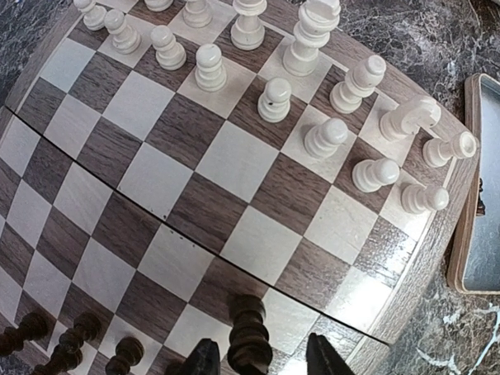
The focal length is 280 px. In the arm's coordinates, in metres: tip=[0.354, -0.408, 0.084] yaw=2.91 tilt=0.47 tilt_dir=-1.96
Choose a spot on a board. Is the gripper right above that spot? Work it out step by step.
Board: pixel (157, 202)
Where the gripper would land: (263, 349)
Gap right in the image ≈ -0.048 m
Gap up in the image ≈ 0.055 m
Image right, in the arm's axes = (cos(yaw), sin(yaw)) = (cos(2.91), sin(2.91)) = (-0.973, 0.230)
Image up, in the arm's axes = (-sin(yaw), cos(yaw)) = (-0.230, -0.973)
Move = gap right · image right + gap up · image up = -0.048 · (-0.973, 0.230) + 0.055 · (-0.230, -0.973) = (0.034, -0.065) m
Goal = tip + move = (0.354, -0.408) + (0.034, -0.065) = (0.388, -0.473) m
Distance to move = √(0.034² + (-0.065)²) = 0.073 m
Lined up (within 0.02 m)? 0.073 ≥ 0.02, so no
